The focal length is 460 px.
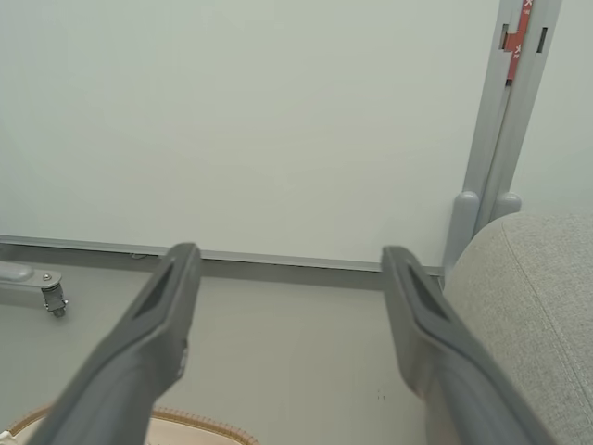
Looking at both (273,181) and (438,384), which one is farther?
(273,181)

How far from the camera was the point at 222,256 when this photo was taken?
2.935ft

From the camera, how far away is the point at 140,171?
32.43 inches

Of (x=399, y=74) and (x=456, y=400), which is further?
(x=399, y=74)

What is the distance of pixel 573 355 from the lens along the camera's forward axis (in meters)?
0.333

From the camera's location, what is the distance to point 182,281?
0.095m

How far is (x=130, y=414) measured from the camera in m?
0.070

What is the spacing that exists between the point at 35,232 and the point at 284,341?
57.1 cm

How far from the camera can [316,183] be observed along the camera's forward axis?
2.628 ft

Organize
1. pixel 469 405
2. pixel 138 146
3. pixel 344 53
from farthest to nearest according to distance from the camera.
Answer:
pixel 138 146, pixel 344 53, pixel 469 405

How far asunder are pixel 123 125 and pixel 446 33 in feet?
1.789

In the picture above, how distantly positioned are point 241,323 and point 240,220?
0.622ft

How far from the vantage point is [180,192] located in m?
0.836

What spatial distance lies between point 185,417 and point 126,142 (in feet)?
1.683

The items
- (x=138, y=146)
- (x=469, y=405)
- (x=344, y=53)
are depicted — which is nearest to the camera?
(x=469, y=405)

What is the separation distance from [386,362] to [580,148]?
454mm

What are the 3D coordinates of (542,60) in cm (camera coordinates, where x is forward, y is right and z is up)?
(67.4, 35.9, 23.6)

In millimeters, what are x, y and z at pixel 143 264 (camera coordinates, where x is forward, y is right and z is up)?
(980, -335, -93)

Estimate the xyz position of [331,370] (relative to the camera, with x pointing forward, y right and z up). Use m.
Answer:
(0.737, 0.056, -0.238)

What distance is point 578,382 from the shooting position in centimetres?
31.6

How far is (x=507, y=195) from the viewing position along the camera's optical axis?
770mm

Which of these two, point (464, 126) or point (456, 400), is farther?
point (464, 126)

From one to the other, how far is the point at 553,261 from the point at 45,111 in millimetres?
806
